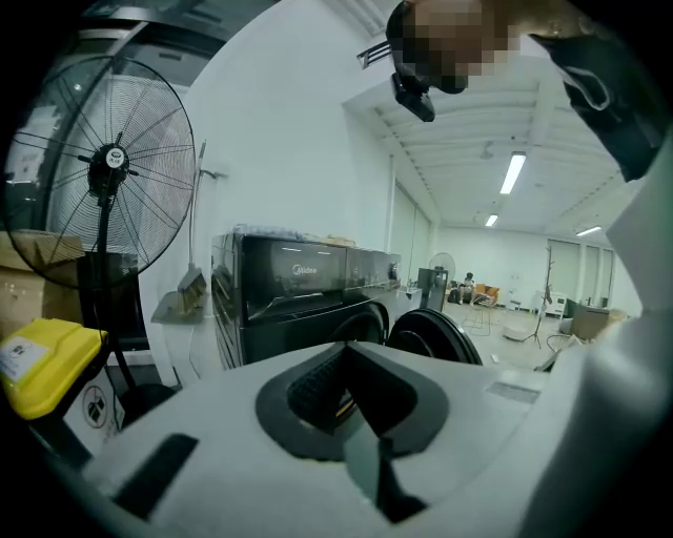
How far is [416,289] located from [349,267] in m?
1.614

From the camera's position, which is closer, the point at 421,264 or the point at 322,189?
the point at 322,189

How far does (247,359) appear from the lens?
206 millimetres

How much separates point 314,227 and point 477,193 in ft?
12.861

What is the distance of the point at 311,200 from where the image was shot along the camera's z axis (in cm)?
115.3

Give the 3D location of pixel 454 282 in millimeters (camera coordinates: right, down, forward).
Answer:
(3919, 527, 4720)

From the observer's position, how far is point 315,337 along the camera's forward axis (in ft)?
0.959

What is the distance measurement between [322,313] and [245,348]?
14.8 centimetres

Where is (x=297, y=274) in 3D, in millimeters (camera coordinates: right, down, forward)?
(-70, 13, 254)

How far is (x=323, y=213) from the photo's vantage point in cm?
125.7

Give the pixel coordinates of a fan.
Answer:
[105,169]

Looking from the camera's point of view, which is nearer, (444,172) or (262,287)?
(262,287)

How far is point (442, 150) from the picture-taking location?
187.7 centimetres

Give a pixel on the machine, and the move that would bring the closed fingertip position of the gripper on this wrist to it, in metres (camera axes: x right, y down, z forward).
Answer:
[283, 294], offset (-0.097, -0.009, 0.129)

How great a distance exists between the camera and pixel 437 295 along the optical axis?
2483 millimetres

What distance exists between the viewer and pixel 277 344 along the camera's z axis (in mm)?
237

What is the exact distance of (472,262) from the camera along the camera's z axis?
4323 mm

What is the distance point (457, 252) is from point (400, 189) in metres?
3.523

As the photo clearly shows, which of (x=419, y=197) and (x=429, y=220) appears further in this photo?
(x=429, y=220)
